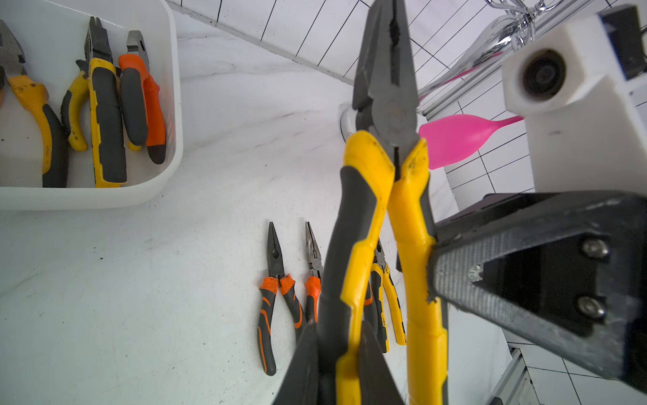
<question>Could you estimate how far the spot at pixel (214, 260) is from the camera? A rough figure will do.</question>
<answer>26 cm</answer>
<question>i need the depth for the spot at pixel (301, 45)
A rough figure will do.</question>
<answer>47 cm</answer>
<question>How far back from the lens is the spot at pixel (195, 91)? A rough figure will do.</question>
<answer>31 cm</answer>
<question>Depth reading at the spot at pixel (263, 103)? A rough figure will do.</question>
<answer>38 cm</answer>
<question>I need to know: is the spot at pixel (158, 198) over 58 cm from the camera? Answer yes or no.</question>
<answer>No</answer>
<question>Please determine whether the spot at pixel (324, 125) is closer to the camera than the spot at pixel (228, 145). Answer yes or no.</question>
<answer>No</answer>
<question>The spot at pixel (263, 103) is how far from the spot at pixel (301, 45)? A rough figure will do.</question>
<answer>19 cm</answer>
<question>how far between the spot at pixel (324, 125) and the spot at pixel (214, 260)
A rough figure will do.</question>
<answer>30 cm</answer>
